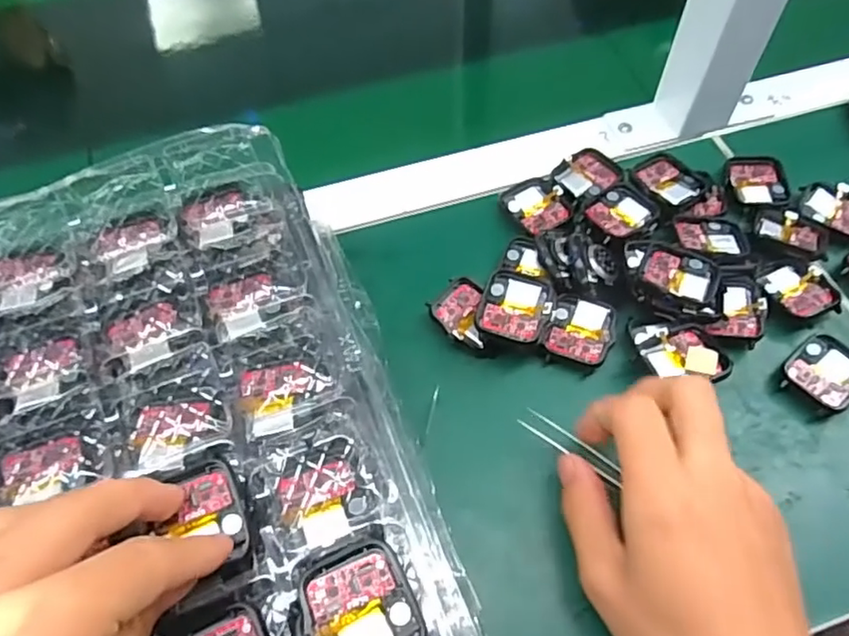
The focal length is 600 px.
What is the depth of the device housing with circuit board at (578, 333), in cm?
34.4
